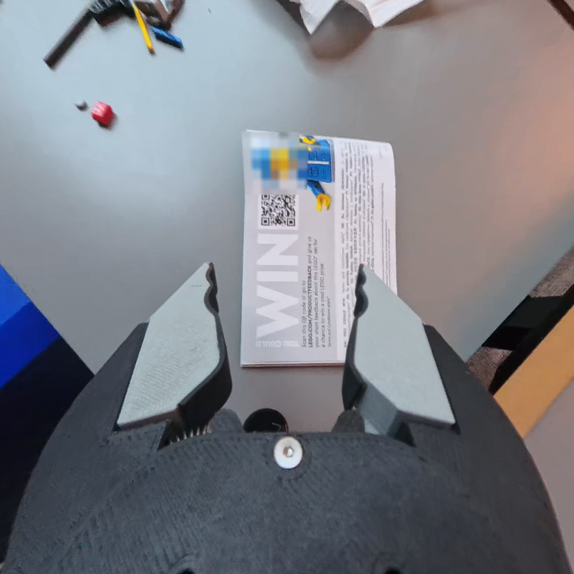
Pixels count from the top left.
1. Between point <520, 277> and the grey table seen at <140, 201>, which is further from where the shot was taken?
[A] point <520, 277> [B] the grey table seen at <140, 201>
[A] point <520, 277>
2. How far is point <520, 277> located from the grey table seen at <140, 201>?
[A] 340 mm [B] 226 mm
[A] 340 mm
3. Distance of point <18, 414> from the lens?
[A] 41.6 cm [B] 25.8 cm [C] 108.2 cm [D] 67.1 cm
[B] 25.8 cm
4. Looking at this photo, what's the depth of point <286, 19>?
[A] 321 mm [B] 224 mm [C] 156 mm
[B] 224 mm
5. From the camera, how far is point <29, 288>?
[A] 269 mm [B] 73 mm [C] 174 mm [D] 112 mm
[C] 174 mm
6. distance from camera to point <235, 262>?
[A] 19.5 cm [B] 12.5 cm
[A] 19.5 cm
